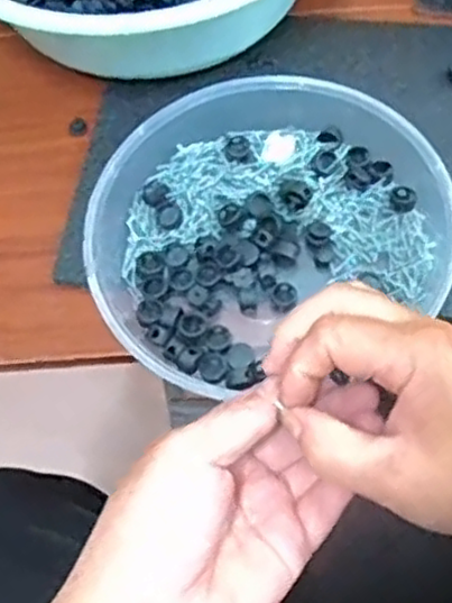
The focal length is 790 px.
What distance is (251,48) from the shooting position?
62.8 centimetres

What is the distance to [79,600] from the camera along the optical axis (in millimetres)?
277

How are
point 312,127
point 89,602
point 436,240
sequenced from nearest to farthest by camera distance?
point 89,602 < point 436,240 < point 312,127

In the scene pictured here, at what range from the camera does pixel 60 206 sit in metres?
0.59

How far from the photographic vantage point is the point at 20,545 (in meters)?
0.55

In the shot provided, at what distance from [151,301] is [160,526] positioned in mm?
238

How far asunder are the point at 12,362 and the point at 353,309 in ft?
0.91

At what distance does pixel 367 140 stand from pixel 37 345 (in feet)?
0.86

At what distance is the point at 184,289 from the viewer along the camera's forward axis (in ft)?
1.68

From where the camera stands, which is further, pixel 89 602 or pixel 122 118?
pixel 122 118

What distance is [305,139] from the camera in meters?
0.56

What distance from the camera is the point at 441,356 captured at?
29.7 centimetres

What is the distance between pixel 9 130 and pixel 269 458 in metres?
0.40

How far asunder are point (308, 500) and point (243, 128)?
0.32m

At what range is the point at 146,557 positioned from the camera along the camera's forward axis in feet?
0.94

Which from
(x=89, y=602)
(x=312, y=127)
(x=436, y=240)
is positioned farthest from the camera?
(x=312, y=127)

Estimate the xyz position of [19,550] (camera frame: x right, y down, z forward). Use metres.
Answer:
(-0.140, 0.169, 0.546)

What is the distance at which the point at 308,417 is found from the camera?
0.32 metres

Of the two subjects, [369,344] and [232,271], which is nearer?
[369,344]

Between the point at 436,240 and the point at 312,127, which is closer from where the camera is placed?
the point at 436,240

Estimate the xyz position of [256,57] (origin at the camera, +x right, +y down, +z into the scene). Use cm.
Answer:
(2.4, -19.2, 61.9)

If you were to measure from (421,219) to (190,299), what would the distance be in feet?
0.53

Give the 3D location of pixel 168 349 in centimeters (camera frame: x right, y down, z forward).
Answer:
(-3.5, 3.0, 48.4)
